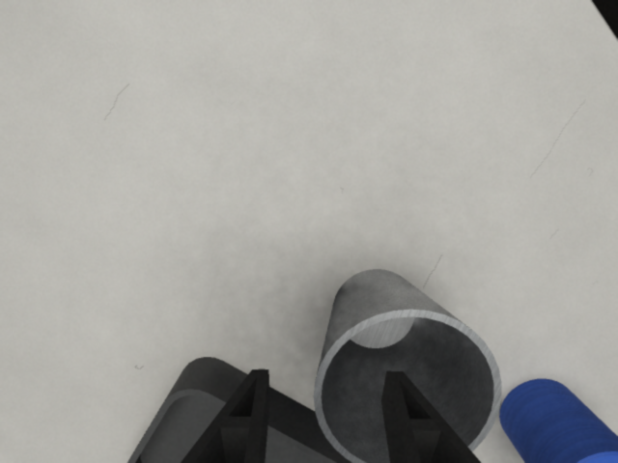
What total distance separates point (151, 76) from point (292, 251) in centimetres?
12.1

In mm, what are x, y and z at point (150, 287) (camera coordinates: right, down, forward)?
(-94, 34, 242)

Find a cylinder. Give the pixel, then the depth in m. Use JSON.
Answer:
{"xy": [555, 425], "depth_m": 0.213}

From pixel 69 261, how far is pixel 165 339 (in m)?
0.072

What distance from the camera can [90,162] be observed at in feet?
0.744

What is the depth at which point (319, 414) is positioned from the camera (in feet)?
0.528

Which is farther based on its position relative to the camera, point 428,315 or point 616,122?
point 616,122

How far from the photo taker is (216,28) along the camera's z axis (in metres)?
0.211

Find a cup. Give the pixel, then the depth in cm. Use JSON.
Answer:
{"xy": [407, 348], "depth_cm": 23.2}

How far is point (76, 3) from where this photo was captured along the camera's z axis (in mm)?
210

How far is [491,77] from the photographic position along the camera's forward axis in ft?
0.702

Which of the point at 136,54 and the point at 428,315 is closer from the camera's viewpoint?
the point at 428,315

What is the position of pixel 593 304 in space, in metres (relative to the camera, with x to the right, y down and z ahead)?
(0.168, 0.043, 0.239)

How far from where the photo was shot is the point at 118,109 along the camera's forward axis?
8.68 inches

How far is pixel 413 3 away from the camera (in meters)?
0.207

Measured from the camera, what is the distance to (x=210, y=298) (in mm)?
242

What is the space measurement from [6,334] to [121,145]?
14.0 cm

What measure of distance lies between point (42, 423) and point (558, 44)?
14.84 inches

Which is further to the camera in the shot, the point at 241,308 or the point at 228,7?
the point at 241,308
